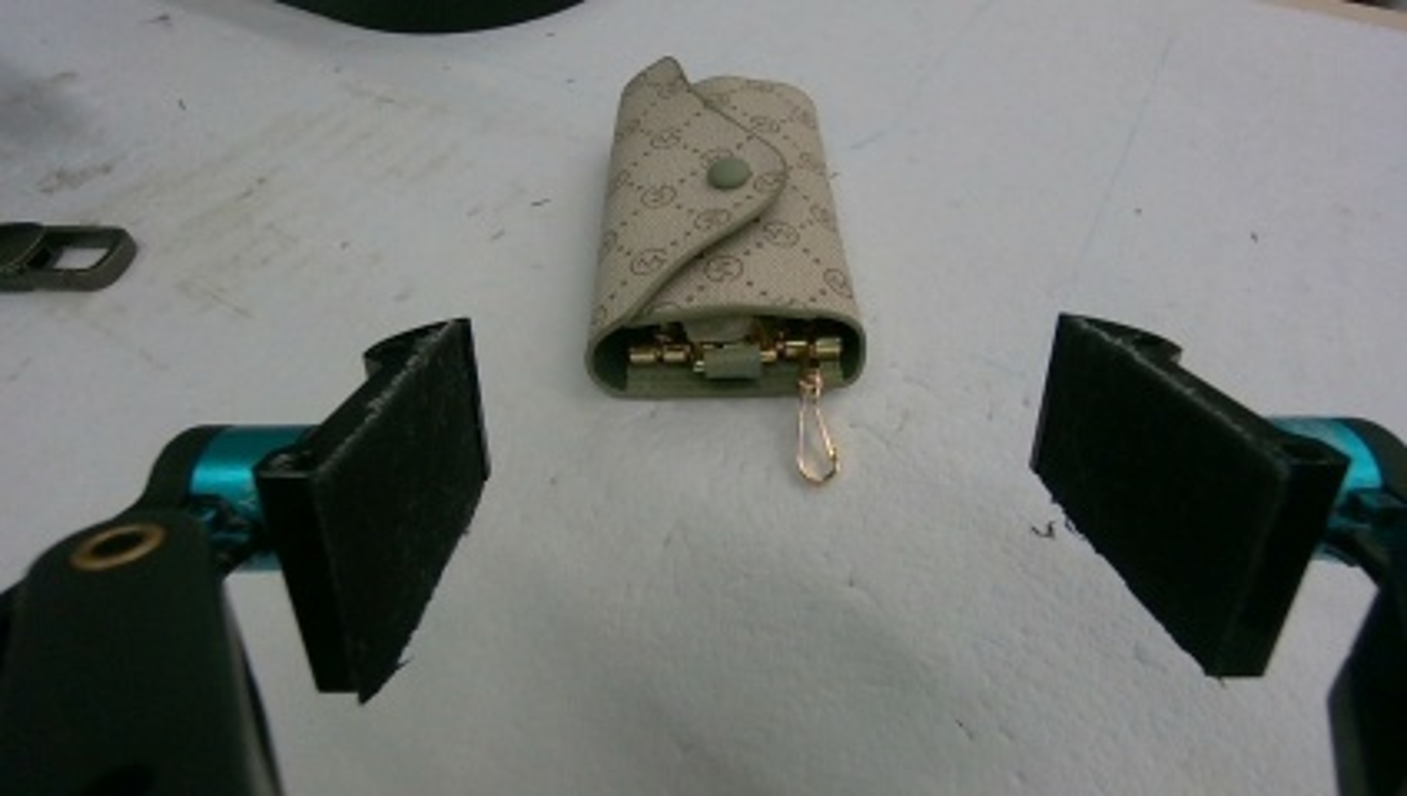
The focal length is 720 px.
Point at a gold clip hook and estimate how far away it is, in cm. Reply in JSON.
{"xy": [808, 383], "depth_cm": 16.3}
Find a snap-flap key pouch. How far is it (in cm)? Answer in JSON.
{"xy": [725, 320], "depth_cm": 15.7}
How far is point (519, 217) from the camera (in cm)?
21.3
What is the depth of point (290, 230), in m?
0.212
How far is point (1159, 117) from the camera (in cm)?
24.1
